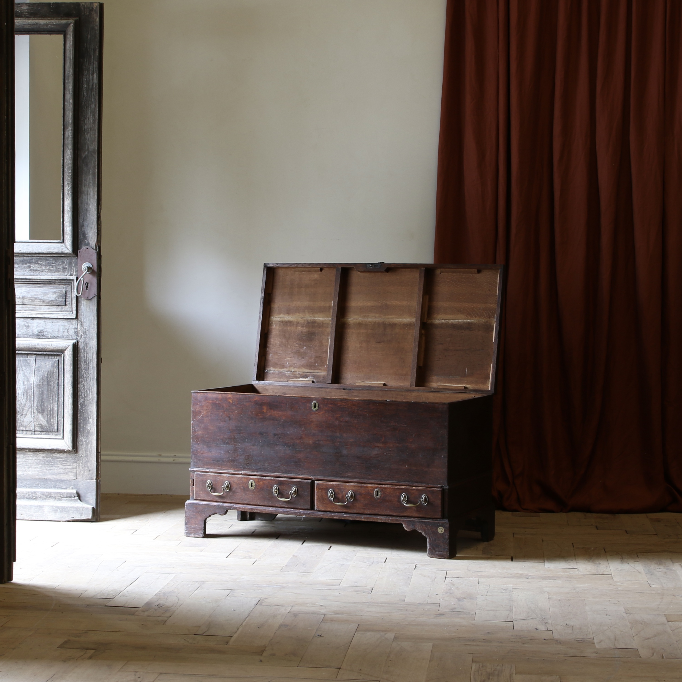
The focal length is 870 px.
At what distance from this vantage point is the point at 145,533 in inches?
143

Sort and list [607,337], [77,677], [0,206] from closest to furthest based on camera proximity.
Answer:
1. [77,677]
2. [0,206]
3. [607,337]

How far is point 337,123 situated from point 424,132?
43 centimetres

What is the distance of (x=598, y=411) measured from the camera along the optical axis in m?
4.04

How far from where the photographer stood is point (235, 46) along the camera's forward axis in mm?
4335

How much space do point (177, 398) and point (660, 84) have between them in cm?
275

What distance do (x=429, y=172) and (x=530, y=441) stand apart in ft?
4.52

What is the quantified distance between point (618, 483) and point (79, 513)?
2.44 m

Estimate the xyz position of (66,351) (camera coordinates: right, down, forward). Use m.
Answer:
(-1.22, 0.04, 3.88)

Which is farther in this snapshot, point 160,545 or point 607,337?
point 607,337

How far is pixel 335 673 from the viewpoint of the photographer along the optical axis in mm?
2190

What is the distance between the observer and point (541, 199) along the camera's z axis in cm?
410

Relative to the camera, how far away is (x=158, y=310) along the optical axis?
4447 mm

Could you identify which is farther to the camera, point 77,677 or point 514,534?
point 514,534

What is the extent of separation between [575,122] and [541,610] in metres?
2.35

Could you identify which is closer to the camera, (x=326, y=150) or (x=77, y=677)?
(x=77, y=677)

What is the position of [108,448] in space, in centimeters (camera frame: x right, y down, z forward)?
(-119, 55, 449)

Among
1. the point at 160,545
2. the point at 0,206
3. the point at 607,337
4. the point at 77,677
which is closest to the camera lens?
the point at 77,677

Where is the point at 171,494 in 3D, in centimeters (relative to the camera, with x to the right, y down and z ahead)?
(-86, 77, 444)

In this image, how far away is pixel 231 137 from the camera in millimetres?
4365

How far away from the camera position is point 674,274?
3995mm

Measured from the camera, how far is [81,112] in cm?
384

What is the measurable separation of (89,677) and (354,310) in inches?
81.2
